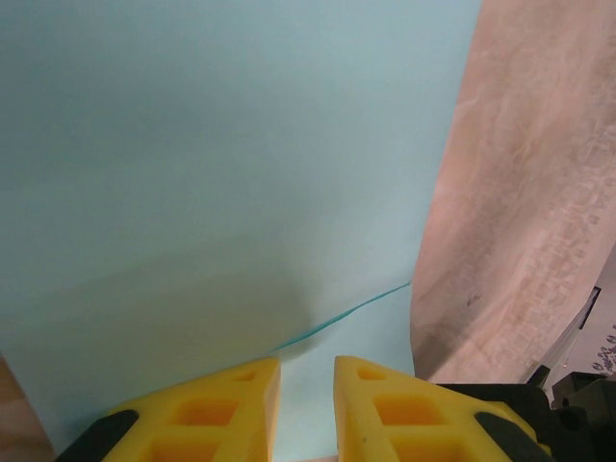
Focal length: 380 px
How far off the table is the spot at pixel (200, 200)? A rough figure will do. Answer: 0cm
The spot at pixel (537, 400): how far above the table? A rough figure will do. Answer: 4cm
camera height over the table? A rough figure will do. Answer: 5cm
